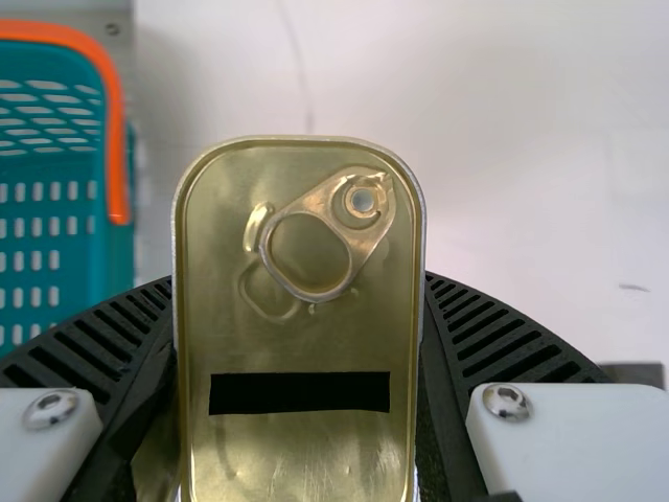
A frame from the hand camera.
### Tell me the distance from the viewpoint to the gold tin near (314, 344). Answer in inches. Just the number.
3.6

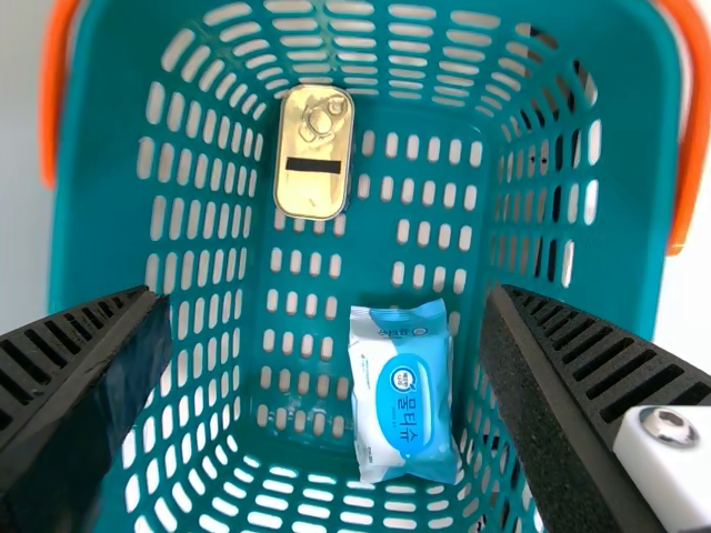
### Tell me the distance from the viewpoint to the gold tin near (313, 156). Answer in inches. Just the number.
13.1

